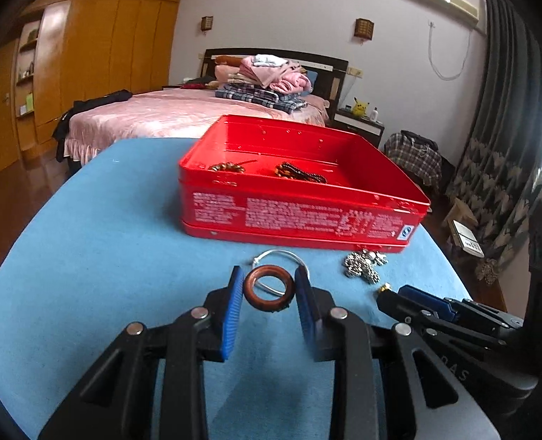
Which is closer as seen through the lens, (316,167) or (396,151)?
(316,167)

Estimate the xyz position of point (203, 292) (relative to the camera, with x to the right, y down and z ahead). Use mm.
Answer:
(-49, 53, 147)

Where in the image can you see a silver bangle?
(282, 255)

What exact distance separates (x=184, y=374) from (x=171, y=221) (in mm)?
178

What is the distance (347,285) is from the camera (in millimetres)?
171

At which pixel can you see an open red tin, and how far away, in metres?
[296,215], 0.177 metres

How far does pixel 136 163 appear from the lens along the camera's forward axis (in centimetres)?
29.2

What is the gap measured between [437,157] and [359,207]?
2.174 meters

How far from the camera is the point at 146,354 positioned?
0.173 ft

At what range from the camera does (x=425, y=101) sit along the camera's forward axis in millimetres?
1570

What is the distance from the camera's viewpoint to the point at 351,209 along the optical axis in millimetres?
175

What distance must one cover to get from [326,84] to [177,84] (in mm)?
2375

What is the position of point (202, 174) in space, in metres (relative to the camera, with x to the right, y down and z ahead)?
(-0.050, -0.034, 0.152)

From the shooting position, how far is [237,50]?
2.132 m

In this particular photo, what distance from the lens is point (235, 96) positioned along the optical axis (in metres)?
1.279

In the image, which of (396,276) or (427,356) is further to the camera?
(396,276)

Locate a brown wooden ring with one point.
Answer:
(269,292)

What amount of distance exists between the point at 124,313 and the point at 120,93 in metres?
1.946

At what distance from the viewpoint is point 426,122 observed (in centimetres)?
167.8

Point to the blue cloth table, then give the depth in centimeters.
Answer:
(91, 254), 14.6 centimeters

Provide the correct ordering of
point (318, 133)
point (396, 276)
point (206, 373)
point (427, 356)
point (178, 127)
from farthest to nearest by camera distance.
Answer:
point (178, 127)
point (318, 133)
point (396, 276)
point (206, 373)
point (427, 356)
